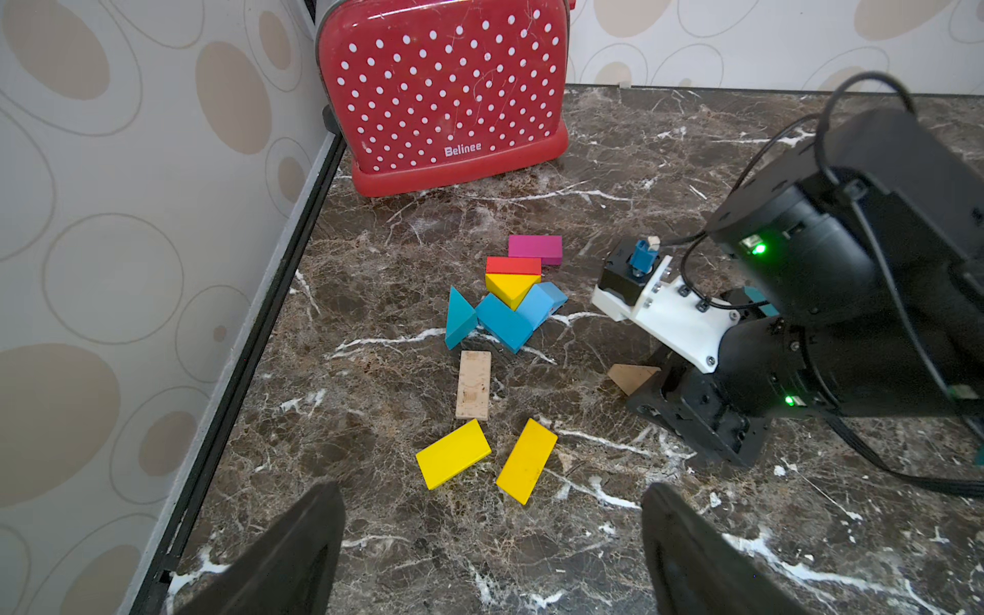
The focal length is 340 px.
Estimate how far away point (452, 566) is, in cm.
27.7
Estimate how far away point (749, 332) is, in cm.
20.7
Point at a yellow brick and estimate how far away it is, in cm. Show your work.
Pixel: (459, 449)
Endpoints: (421, 473), (484, 435)
Span in pixels = √((484 - 421)² + (473 - 435)²) = 74 px
Physical span ≈ 6.0 cm
Distance = focal length · physical span / span in pixels = 340 · 6.0 / 74 = 27.6 cm
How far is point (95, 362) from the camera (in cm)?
28.1
